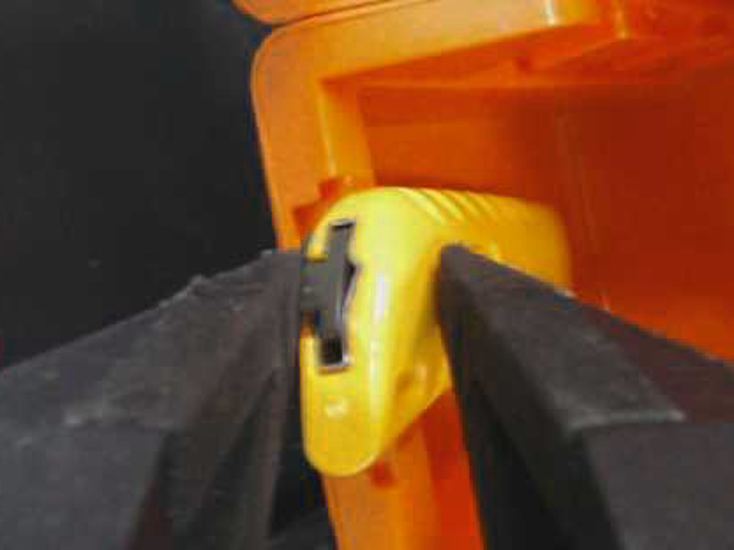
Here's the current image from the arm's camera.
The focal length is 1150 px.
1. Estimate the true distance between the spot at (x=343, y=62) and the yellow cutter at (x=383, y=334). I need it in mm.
59
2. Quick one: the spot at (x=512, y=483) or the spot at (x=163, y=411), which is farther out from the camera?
spot at (x=512, y=483)
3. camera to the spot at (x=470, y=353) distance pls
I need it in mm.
132
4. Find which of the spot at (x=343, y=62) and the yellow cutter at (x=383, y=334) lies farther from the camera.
spot at (x=343, y=62)
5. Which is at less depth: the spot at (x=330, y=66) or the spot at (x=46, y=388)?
spot at (x=46, y=388)
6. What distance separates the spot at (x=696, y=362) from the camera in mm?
106
